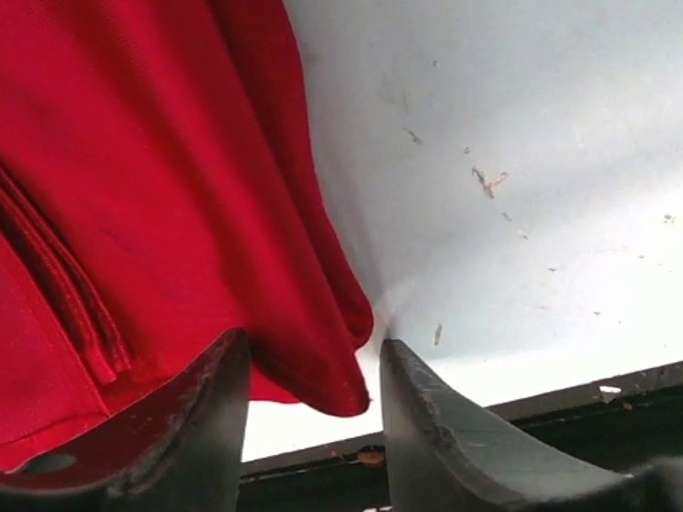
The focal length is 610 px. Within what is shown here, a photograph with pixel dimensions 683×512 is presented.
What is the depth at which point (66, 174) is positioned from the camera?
14.1 centimetres

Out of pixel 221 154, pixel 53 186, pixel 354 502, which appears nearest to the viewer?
pixel 221 154

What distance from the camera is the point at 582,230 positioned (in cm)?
12.6

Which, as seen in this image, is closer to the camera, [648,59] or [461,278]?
[648,59]

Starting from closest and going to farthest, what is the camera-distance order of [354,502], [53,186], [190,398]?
[190,398]
[53,186]
[354,502]

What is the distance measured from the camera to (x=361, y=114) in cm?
12.3

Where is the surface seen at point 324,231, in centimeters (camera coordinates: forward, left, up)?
(13.5, 0.4, 0.5)

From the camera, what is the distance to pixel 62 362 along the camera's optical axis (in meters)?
0.17

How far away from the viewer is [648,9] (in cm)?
10.5

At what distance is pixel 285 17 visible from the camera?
0.11 metres

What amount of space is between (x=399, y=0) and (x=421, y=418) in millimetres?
73

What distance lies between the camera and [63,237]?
0.493 ft

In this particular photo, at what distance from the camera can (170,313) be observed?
15.7 centimetres

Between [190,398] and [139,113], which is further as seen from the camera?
[139,113]

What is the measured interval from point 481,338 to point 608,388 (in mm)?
39

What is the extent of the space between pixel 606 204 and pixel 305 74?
0.06 m

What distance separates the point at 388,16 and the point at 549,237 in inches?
2.15

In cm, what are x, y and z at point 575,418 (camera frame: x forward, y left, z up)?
(16.4, -6.2, -4.3)

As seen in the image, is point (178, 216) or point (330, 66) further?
point (178, 216)

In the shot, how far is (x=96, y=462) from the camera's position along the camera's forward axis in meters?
0.07

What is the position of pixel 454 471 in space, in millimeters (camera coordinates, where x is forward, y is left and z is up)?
(72, -13, -26)
